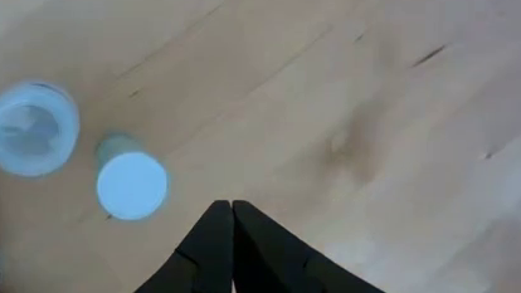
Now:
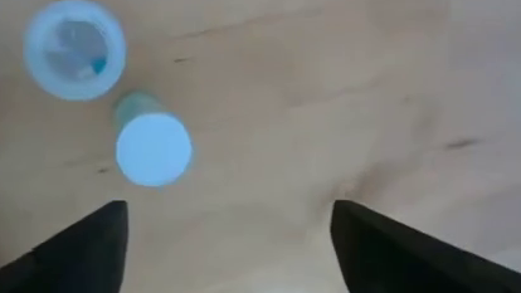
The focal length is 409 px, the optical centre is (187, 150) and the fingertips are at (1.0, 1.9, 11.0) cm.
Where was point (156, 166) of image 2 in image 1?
[140, 198]
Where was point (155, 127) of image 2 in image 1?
[123, 167]
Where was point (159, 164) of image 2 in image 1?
[141, 195]
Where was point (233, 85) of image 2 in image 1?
[190, 94]
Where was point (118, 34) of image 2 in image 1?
[64, 99]
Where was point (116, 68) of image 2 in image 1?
[71, 131]
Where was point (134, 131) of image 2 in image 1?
[106, 178]
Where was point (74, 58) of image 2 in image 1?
[38, 133]
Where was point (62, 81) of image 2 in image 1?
[30, 160]
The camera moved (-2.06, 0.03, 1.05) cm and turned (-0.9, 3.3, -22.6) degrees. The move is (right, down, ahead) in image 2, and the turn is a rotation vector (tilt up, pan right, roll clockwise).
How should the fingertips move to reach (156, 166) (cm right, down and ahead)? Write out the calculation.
Match in image 1: (140, 198)
Lens distortion: small
Without the rotation = (140, 198) rotated by (0.9, -3.3, 22.6) degrees = (103, 166)
Disparity in x = 103 - 156 = -53 px
Pixels from centre = 103 - 187 = -84 px
Depth = (focal length * move right - pixels from centre * move ahead) / disparity = (409 * (-2.06) - (-84) * 1.05) / (-53) = (-842.54 - (-88.2)) / (-53) = -754.34 / (-53) = 14.2 cm
Right of the camera = (x - centre x) * depth / focal length = (156 - 187) * 14.2 / 409 = -1.1 cm
Down from the camera = (y - centre y) * depth / focal length = (166 - 150) * 14.2 / 409 = 0.6 cm
From the fingertips = (right, down, depth) - fingertips = (-1.1, 0.6, 14.2) - (1.0, 1.9, 11.0) = (-2.1, -1.3, 3.2) cm
Would closing now pinch that exact spot? no
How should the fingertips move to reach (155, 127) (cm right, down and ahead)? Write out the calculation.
Match in image 1: (123, 167)
Lens distortion: small
Without the rotation = (123, 167) rotated by (0.9, -3.3, 22.6) degrees = (99, 130)
Disparity in x = 99 - 155 = -56 px
Pixels from centre = 99 - 187 = -88 px
Depth = (focal length * move right - pixels from centre * move ahead) / disparity = (409 * (-2.06) - (-88) * 1.05) / (-56) = (-842.54 - (-92.4)) / (-56) = -750.14 / (-56) = 13.4 cm
Right of the camera = (x - centre x) * depth / focal length = (155 - 187) * 13.4 / 409 = -1.0 cm
Down from the camera = (y - centre y) * depth / focal length = (127 - 150) * 13.4 / 409 = -0.8 cm
From the fingertips = (right, down, depth) - fingertips = (-1.0, -0.8, 13.4) - (1.0, 1.9, 11.0) = (-2.0, -2.7, 2.4) cm
Would closing now pinch that exact spot? no
